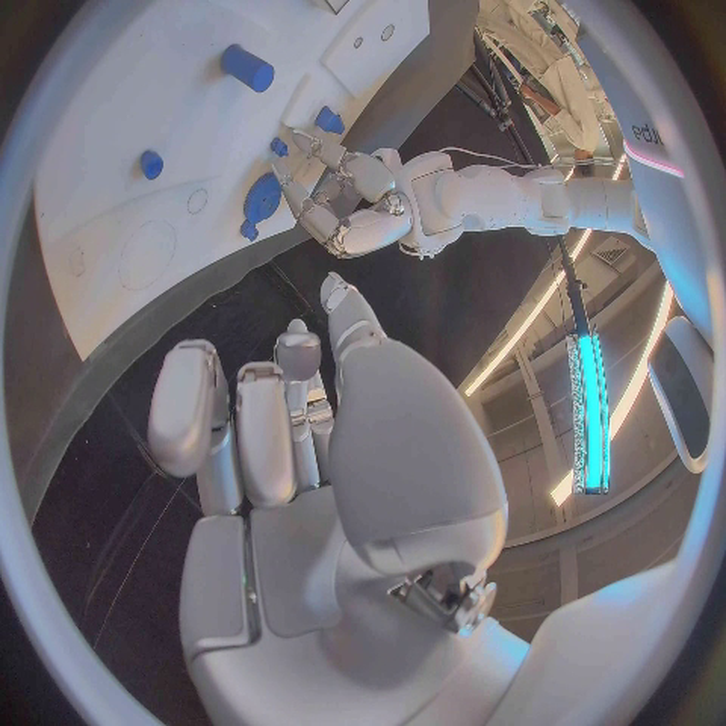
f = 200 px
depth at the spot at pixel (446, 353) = 115.3 centimeters.
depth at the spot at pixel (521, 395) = 220.9 centimeters.
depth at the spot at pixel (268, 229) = 31.2 centimeters.
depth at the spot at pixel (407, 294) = 99.2 centimeters.
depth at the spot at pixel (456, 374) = 121.7 centimeters.
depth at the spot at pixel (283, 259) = 90.3 centimeters.
